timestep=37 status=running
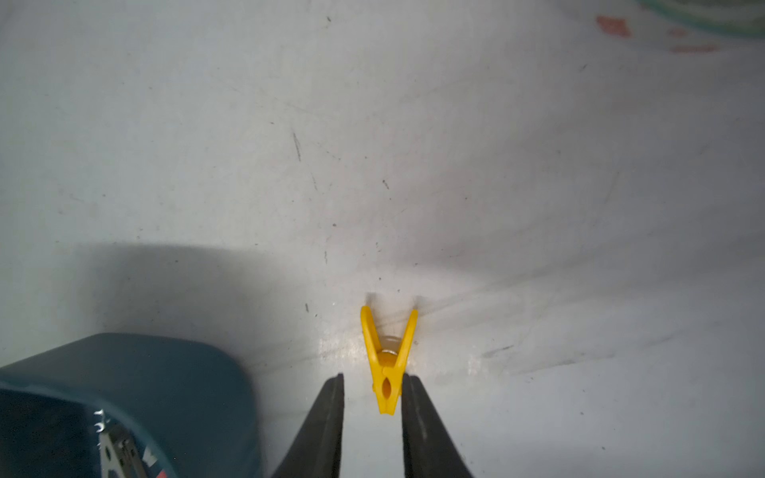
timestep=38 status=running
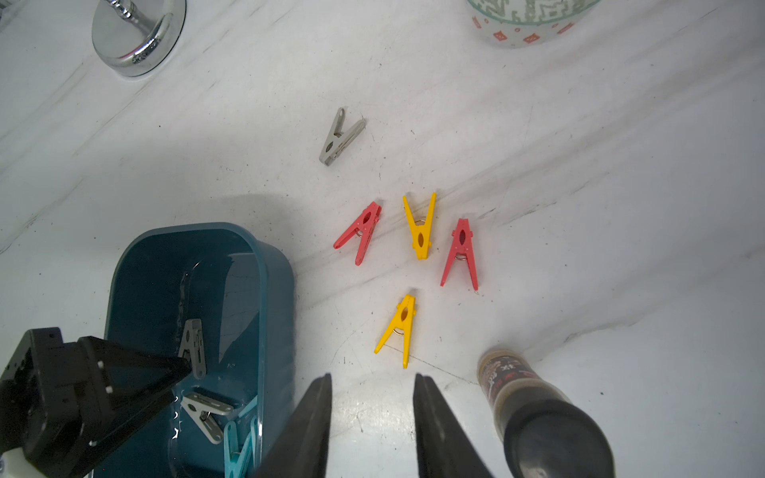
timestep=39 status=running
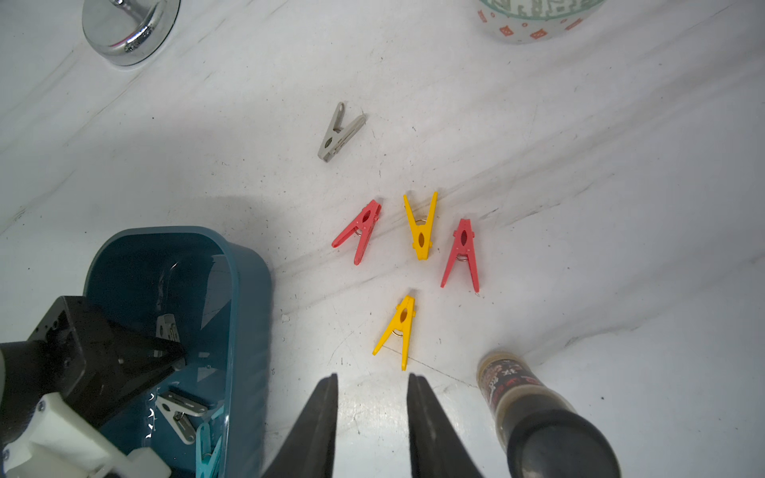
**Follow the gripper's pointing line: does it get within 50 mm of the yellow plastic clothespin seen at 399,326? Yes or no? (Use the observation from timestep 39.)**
no

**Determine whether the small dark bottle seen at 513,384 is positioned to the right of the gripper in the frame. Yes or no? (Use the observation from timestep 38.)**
yes

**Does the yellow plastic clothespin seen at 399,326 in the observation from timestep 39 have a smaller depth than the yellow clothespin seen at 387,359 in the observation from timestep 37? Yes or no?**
no

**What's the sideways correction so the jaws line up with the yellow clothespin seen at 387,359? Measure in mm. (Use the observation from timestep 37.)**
right by 6 mm

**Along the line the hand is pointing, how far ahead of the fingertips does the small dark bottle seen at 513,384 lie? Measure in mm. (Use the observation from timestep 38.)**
about 36 mm

